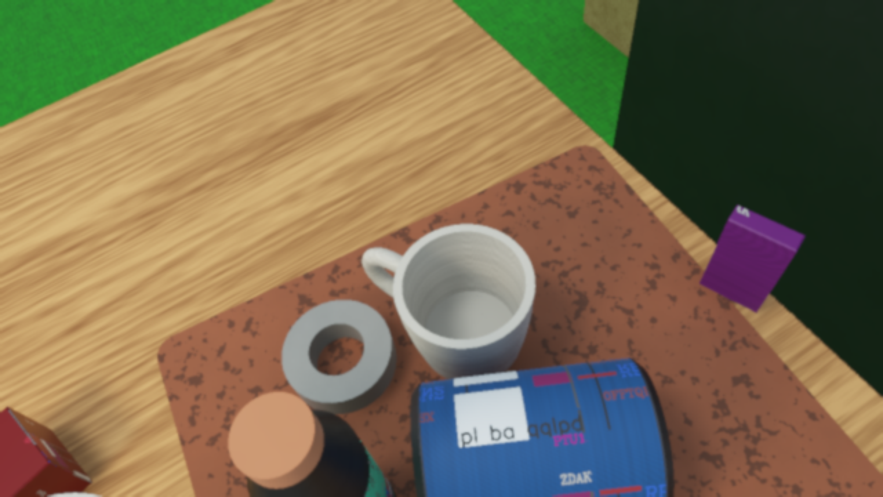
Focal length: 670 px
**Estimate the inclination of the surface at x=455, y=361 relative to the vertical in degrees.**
4 deg

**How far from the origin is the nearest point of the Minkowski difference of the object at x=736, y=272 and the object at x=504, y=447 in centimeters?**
8.6 cm

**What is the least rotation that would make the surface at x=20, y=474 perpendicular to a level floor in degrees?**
90 deg

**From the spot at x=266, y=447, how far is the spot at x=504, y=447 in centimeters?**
10.5 cm

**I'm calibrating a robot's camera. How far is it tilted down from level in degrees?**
57 deg

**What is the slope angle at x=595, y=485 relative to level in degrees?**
43 deg

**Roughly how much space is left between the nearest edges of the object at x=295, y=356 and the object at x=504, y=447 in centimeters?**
3.1 cm

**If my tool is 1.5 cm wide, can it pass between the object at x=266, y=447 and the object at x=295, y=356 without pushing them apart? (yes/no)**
yes

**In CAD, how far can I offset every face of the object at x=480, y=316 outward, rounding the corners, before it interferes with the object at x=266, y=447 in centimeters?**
5.8 cm

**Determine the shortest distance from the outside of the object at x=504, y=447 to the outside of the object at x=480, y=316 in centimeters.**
0.8 cm

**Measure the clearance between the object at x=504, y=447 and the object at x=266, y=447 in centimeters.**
1.6 cm

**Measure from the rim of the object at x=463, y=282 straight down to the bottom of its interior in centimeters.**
5.7 cm

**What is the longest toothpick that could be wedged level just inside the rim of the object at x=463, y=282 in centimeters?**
6.3 cm

